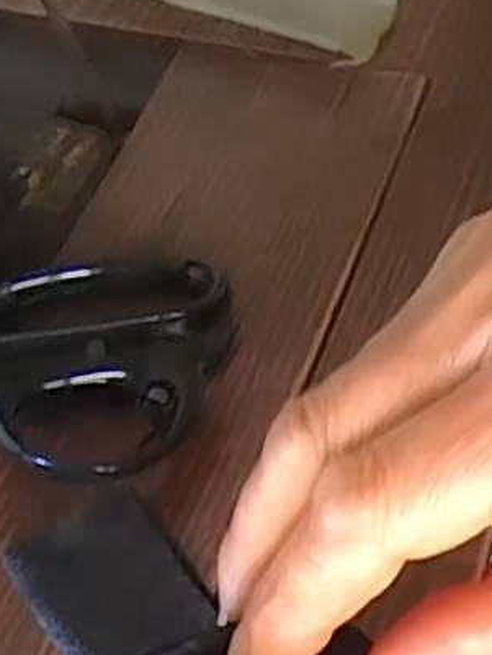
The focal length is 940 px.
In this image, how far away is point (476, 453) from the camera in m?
0.134

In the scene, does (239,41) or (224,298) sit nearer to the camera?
(224,298)

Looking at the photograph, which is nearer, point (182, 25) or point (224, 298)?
point (224, 298)

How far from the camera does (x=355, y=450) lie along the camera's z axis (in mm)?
149

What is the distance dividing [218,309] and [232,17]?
147 mm

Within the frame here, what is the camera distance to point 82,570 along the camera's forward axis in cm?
25.5

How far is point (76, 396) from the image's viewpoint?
0.957 feet

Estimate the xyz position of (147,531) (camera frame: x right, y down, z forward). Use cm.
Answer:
(-2.8, 5.8, 26.4)

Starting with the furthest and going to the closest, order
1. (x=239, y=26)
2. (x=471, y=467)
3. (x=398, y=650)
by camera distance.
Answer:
1. (x=239, y=26)
2. (x=398, y=650)
3. (x=471, y=467)

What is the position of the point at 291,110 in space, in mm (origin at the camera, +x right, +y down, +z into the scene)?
(19, -86, 387)

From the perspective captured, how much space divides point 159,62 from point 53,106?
0.162 ft

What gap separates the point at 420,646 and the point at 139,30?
1.067 ft

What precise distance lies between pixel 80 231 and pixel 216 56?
10.3cm

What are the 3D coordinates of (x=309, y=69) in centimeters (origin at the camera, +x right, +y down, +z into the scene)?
(2.6, -10.1, 38.7)

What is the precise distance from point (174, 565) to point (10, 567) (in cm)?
4.5

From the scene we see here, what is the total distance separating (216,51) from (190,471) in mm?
201

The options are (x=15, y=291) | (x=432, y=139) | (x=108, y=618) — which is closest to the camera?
(x=108, y=618)

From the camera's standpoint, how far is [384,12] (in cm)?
39.3

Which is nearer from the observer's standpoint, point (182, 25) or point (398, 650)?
point (398, 650)

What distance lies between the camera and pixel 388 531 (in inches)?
5.42

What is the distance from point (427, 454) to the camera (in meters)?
0.137

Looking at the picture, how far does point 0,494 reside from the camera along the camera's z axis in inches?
11.29

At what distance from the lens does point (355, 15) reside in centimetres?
39.0
